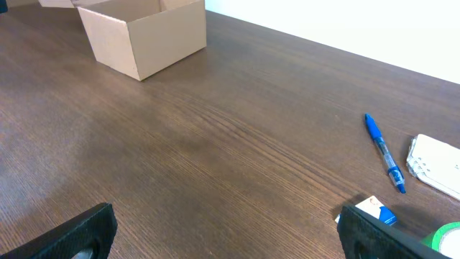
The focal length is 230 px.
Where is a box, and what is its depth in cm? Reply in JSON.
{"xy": [146, 32], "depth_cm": 38.7}
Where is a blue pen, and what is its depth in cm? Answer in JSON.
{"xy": [397, 176], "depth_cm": 28.0}
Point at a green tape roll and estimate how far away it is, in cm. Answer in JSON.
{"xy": [436, 240], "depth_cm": 18.6}
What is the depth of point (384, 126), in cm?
36.3
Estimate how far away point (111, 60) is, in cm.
44.1
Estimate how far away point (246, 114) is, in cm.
37.0
